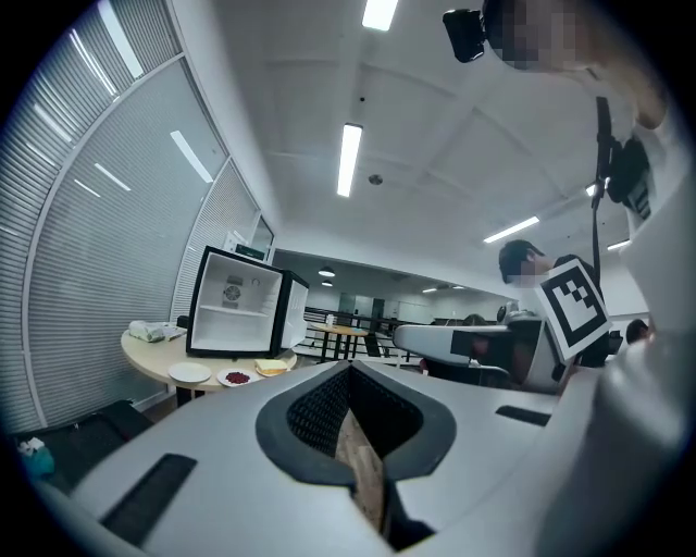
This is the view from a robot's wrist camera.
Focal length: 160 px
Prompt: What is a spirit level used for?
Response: A spirit level is used to check whether a surface is perfectly horizontal or vertical.

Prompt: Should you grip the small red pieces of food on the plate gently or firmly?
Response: Gently

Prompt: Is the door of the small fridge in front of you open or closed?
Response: The small fridge's door is open.

Prompt: Report the depth value at pixel (380, 374). Measure in feet. Use a full sentence.
Response: The camera sees pixel (380, 374) at a depth of 0.3 feet.

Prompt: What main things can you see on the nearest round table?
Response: Small fridge, plates, food, plastic packaging

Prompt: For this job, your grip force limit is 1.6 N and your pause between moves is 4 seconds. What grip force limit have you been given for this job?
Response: 1.6 N

